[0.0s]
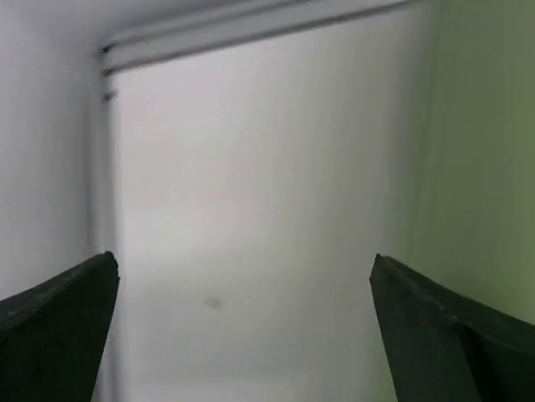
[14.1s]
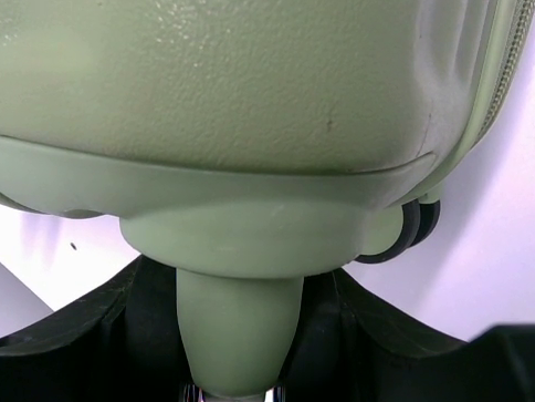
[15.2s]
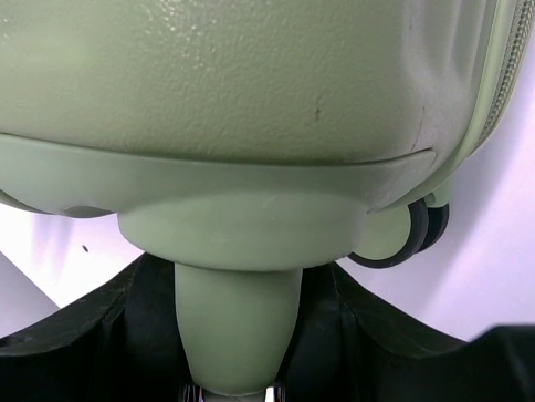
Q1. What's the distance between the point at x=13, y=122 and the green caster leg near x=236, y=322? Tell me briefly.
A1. Somewhere around 5.3 centimetres.

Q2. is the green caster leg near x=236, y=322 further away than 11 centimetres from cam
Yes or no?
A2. No.

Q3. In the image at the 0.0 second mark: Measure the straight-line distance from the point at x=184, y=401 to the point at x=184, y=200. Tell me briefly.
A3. About 19.1 centimetres apart.

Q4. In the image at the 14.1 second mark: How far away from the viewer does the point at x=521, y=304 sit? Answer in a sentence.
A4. It's 24.6 centimetres away.

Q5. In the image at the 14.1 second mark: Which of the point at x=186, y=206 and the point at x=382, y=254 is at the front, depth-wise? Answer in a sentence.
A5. The point at x=186, y=206 is closer to the camera.

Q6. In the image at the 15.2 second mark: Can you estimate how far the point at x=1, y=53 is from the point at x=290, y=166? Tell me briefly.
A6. About 4.9 centimetres.

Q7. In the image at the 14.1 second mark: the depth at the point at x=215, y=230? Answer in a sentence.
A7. It's about 7.6 centimetres away.

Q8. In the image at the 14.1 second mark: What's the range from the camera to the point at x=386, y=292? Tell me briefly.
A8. Somewhere near 28.2 centimetres.

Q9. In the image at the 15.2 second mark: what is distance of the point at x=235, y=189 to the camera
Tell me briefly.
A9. Looks like 7.2 centimetres.

